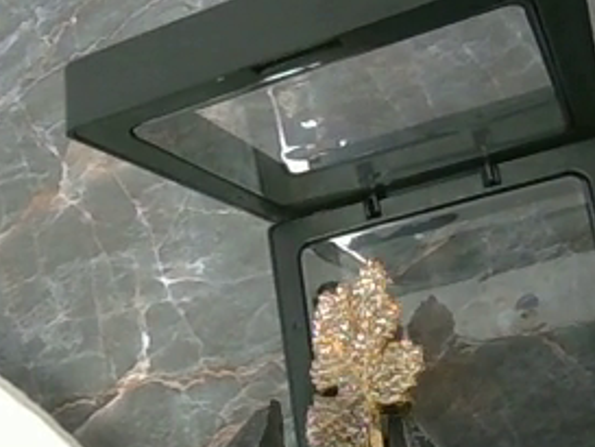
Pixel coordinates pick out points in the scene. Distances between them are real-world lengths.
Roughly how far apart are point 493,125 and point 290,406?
0.070m

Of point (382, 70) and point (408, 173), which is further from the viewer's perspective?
point (408, 173)

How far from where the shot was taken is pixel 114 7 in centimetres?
22.2

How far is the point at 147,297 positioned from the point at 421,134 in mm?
81

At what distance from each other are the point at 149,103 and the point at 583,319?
0.086 metres

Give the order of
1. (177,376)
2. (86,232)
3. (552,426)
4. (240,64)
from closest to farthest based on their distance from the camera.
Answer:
(240,64) → (552,426) → (177,376) → (86,232)

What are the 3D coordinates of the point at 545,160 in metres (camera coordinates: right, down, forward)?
(0.046, -0.012, 0.158)

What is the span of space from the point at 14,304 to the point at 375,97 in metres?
0.123

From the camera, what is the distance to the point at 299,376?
0.164 m

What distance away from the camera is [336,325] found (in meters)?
0.157

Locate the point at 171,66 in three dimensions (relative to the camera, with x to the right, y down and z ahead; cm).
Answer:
(-1.6, -2.0, 11.2)

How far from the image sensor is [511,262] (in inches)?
6.23

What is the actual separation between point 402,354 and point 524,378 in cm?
2.3

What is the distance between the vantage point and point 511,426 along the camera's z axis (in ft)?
0.494

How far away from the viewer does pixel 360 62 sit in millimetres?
112

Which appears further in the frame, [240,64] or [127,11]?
[127,11]

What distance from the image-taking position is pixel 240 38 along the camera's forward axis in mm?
109

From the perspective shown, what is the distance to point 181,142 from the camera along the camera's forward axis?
128mm

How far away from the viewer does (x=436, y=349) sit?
0.526ft

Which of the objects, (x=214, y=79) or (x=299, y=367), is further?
(x=299, y=367)

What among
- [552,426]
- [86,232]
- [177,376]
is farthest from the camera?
[86,232]

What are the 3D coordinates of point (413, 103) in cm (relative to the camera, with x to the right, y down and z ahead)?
(1.8, -1.8, 13.1)
